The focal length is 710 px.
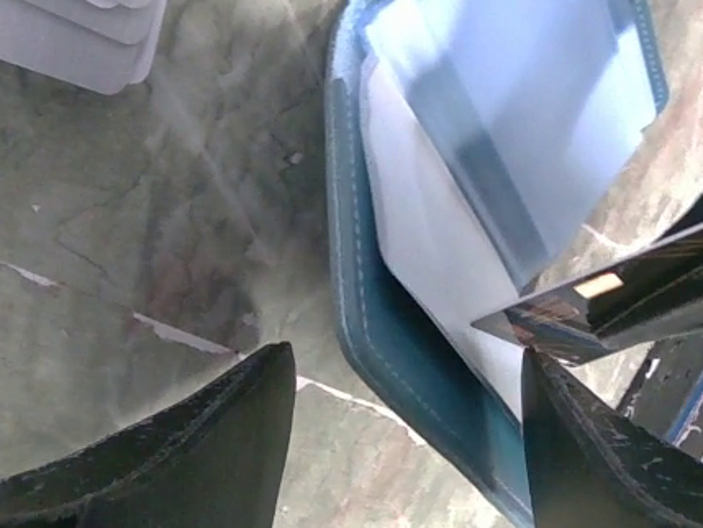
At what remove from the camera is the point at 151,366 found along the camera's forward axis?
0.15 metres

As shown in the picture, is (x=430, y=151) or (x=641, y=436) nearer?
(x=641, y=436)

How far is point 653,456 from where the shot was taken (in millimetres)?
85

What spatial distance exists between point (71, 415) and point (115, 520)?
0.08 m

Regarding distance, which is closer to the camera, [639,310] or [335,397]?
[639,310]

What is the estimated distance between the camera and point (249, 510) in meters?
0.11

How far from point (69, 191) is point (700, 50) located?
20.8cm

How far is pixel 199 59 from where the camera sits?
131 mm

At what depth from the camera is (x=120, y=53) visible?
4.35 inches

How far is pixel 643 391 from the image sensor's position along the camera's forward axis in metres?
0.30

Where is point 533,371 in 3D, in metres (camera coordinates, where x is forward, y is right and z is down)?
(0.130, 0.034, 0.020)

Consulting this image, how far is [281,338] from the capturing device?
0.543 ft

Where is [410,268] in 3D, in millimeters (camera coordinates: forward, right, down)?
(137, 12, 1)

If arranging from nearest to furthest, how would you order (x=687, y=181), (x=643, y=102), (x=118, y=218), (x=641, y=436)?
(x=641, y=436), (x=118, y=218), (x=643, y=102), (x=687, y=181)

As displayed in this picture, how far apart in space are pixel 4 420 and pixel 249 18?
8.5 centimetres

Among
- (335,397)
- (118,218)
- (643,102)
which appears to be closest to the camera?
(118,218)

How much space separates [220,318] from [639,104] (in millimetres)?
138

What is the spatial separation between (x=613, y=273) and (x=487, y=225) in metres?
0.04

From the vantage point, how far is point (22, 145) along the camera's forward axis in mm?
119

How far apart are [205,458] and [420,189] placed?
0.257 ft

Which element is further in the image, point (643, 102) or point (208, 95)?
point (643, 102)

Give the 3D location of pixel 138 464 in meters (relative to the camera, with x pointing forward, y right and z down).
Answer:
(0.086, -0.025, 0.024)

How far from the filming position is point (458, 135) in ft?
0.54
